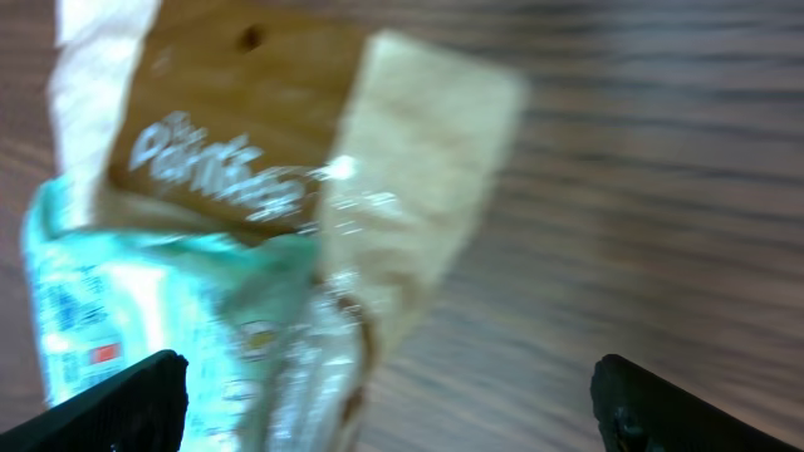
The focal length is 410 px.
Operator: State the up/down offset of the teal packet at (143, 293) from the gripper's pointing line in the gripper's own frame. Reply in plain English.
Robot: A correction of 1.0 cm up.
Operator: For alignment with the teal packet, is a left correction of the hand required?
Robot: yes
Operator: How far in front of the tool tip does the teal packet sit along the gripper's axis, ignoring sideways offset? Reply in plain English.
Robot: About 1.7 cm, forward only.
